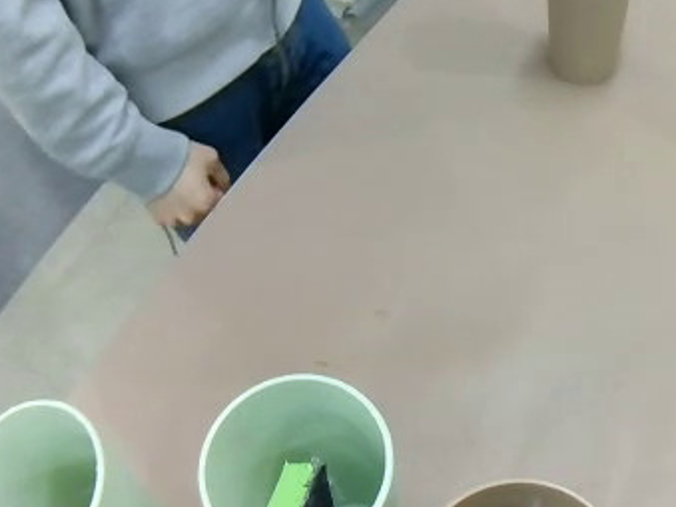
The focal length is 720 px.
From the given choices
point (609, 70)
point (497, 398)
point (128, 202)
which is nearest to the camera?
point (497, 398)

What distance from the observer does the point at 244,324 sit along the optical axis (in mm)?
553

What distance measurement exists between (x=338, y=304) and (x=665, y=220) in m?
0.270

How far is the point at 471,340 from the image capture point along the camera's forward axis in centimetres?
50.9

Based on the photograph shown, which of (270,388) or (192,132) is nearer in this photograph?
(270,388)

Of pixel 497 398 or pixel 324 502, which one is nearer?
pixel 324 502

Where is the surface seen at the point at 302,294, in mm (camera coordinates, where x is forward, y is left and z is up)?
(560, 28, -31)

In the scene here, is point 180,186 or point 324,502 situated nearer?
point 324,502

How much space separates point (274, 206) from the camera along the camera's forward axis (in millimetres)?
621

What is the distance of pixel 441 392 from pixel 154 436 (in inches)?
8.27

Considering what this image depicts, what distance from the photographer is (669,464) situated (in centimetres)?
42.3

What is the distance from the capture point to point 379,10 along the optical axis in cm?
237.4

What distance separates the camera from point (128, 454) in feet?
1.648

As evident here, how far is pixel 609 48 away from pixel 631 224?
0.184 meters

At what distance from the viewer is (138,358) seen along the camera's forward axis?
551 mm

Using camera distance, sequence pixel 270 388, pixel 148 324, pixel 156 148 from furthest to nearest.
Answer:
pixel 156 148
pixel 148 324
pixel 270 388

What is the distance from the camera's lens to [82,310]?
69.20 inches

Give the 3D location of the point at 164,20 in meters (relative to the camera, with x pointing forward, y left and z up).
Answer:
(0.712, 0.185, 0.237)

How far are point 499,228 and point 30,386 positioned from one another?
4.717ft

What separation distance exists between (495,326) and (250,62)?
1.588 feet

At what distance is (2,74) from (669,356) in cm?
61.6

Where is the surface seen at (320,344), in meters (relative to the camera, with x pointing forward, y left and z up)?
(0.530, 0.014, -0.066)

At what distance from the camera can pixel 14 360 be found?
170.3cm
